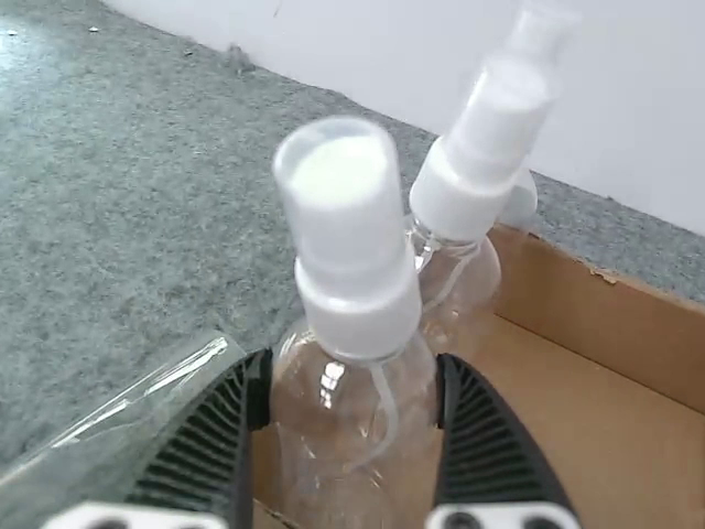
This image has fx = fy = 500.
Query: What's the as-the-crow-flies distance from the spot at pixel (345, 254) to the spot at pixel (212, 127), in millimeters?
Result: 326 millimeters
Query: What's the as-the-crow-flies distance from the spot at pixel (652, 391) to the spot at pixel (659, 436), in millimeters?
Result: 24 millimeters
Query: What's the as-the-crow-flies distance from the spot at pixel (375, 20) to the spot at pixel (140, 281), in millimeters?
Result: 266 millimeters
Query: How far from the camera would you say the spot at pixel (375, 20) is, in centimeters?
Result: 38 centimeters
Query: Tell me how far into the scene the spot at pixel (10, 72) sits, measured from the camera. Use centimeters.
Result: 40 centimeters
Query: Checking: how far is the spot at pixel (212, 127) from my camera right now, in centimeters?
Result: 37 centimeters
